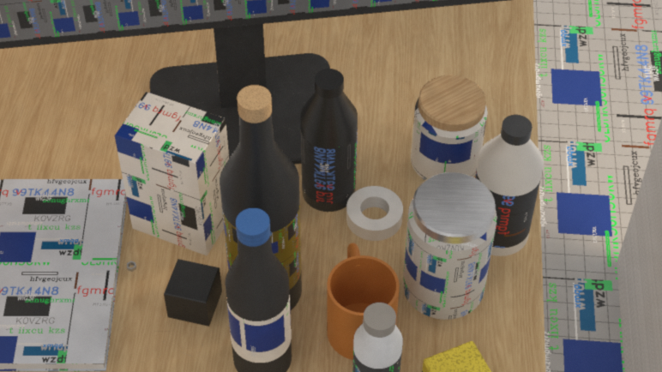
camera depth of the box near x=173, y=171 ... 1.27 m
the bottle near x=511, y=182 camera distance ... 1.28 m
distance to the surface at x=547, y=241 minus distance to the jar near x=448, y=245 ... 0.97 m
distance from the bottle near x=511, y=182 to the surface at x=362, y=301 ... 0.20 m
